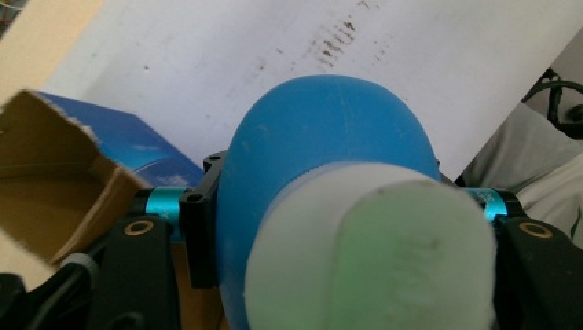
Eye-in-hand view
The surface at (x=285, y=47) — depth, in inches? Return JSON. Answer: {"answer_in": 15.2}
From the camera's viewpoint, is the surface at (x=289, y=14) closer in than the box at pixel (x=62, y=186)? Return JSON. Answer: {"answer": false}
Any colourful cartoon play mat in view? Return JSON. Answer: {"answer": false}
